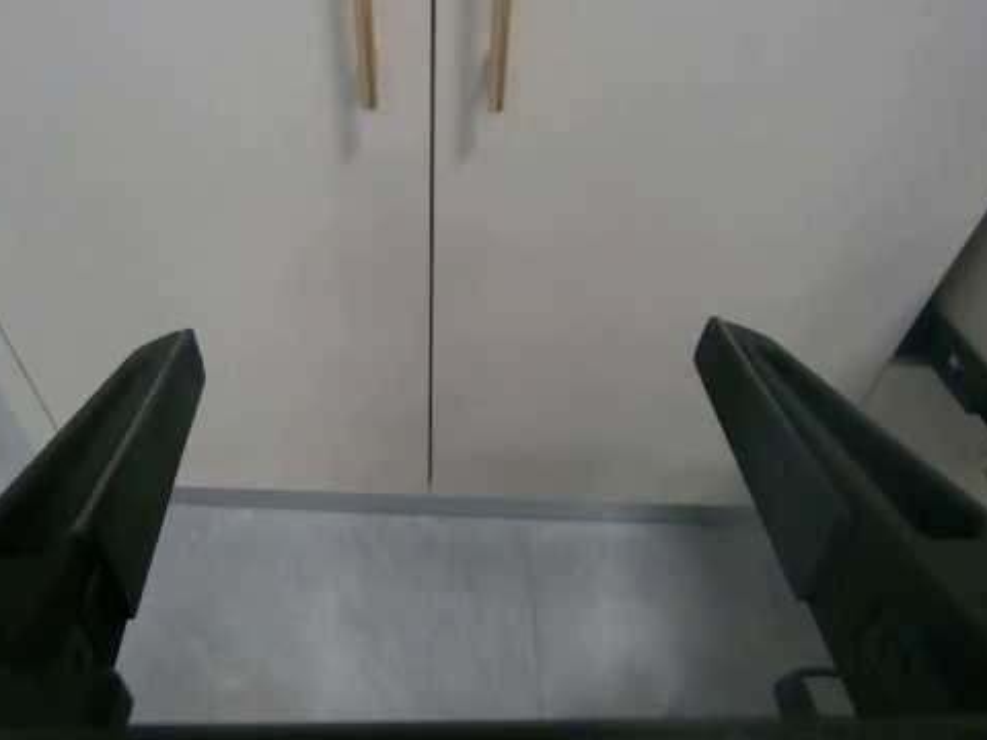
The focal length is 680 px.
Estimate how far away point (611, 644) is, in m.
0.802
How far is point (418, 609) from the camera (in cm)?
83.9
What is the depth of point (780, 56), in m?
0.439
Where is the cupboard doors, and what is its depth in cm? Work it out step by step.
Pixel: (675, 227)
Edges: (436, 252), (957, 252)
Apparent size = 957 - 436 = 521 px
Actual size ≈ 41.6 cm
Distance from the camera = focal length × actual size / apparent size = 680 × 41.6 / 521 = 54.3 cm
